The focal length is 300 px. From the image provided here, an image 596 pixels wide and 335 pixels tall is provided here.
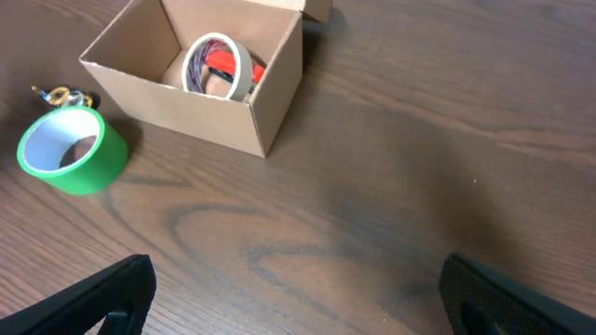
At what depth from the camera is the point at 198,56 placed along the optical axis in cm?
37.2

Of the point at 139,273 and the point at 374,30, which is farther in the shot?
the point at 374,30

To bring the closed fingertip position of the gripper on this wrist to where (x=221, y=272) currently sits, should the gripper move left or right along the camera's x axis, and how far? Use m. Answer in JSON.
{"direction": "left", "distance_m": 0.073}

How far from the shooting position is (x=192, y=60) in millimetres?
367

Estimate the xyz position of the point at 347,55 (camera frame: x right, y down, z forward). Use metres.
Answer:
(0.074, -0.156, 0.425)

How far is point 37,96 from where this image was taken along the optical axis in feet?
1.35

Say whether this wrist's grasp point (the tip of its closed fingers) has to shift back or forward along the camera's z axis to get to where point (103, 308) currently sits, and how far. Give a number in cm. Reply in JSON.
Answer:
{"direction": "back", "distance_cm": 2.2}

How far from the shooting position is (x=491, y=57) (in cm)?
41.4

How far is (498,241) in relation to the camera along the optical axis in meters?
0.30

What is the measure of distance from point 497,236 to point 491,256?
0.074ft

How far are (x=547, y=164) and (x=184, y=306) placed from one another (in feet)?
1.36

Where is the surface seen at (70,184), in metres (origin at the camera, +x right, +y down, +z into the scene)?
(-0.239, 0.020, 0.318)

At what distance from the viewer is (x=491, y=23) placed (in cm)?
44.5

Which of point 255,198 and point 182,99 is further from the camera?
point 255,198

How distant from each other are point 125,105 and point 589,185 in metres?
0.53

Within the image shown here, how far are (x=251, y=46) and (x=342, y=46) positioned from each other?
0.13 metres

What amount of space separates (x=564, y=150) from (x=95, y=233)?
1.742ft

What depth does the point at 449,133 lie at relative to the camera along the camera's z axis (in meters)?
0.36

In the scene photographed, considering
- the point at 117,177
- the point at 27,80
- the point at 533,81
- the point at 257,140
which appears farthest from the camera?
the point at 27,80

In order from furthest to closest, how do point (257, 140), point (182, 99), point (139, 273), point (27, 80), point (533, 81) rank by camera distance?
point (27, 80) > point (533, 81) > point (257, 140) > point (182, 99) > point (139, 273)

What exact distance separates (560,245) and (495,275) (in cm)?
31.2

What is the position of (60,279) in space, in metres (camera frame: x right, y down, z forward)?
(-0.234, 0.114, 0.299)

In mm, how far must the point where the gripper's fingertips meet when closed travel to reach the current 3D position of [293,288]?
209

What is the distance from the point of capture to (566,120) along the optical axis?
1.187 feet

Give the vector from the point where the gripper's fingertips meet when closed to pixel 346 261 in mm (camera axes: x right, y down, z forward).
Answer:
(51, 59, 202)

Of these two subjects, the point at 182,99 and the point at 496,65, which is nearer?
the point at 182,99

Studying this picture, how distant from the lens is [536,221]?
30.8 cm
